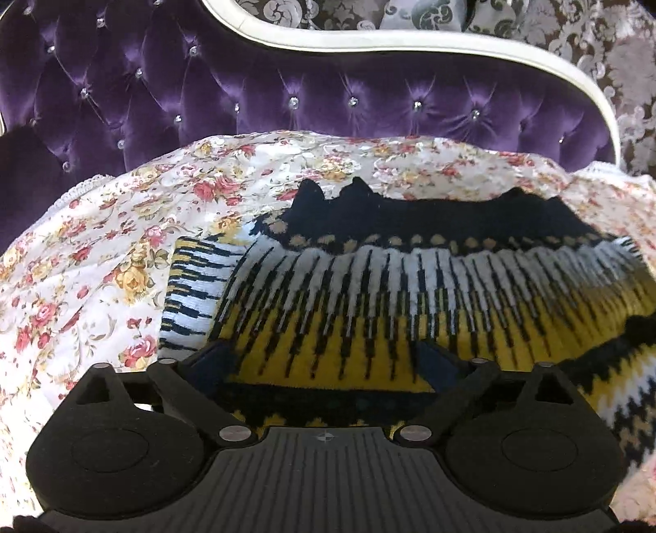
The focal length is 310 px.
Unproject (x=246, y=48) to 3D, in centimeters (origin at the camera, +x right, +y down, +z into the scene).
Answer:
(-12.1, -34.7, 36.8)

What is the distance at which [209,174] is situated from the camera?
0.276m

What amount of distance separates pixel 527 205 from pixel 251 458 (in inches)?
11.46

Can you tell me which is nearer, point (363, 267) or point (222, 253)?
point (363, 267)

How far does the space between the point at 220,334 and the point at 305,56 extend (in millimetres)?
430

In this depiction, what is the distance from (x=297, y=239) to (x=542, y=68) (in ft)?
1.699

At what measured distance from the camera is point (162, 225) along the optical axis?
0.214 m

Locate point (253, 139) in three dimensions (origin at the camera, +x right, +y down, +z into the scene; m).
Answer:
(-0.092, -0.174, 0.363)

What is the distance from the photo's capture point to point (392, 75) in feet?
1.235

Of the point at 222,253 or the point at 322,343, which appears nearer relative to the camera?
the point at 322,343

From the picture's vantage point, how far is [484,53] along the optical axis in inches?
13.19

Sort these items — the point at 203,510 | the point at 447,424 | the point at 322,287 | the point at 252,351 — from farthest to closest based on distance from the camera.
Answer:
1. the point at 322,287
2. the point at 252,351
3. the point at 447,424
4. the point at 203,510

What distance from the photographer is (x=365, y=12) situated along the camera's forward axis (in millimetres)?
346

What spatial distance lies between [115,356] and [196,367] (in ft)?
0.307

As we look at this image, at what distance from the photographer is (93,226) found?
0.849 feet

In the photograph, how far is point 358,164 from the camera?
33.1 cm

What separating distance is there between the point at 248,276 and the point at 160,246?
0.097 metres

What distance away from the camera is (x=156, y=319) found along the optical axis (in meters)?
0.172

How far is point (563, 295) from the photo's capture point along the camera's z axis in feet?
0.490

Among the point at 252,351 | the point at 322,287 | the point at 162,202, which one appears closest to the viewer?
the point at 252,351

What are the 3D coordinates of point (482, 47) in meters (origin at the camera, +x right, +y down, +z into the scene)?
(0.249, -0.354, 0.331)

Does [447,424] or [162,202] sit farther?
[162,202]

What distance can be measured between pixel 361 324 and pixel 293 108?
393mm
